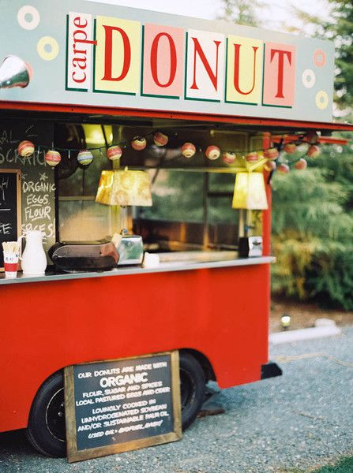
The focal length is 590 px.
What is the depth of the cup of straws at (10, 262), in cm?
447.3
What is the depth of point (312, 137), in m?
5.621
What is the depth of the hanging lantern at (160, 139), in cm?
500.0
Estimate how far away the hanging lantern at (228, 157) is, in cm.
546.9
